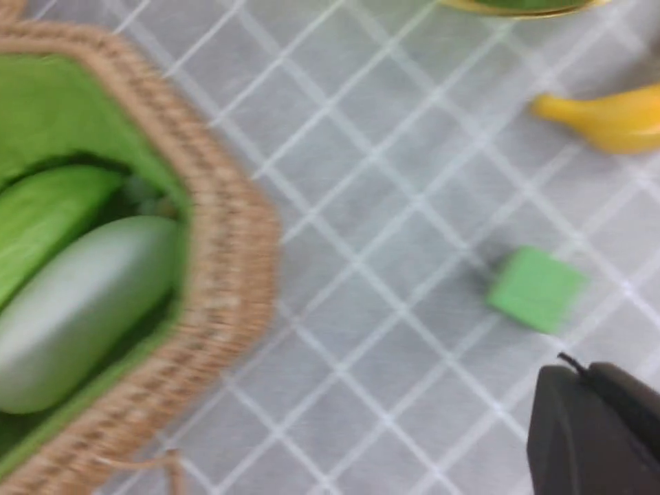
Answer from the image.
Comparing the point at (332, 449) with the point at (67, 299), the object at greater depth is the point at (332, 449).
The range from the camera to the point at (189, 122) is 230 mm.
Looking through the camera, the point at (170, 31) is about 374 mm away.
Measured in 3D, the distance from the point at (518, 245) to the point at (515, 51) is 113 mm.
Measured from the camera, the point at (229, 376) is 351 mm away.
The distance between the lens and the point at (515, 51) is 362 mm.
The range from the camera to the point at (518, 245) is 352 mm.
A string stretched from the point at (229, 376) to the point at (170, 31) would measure 206 mm.
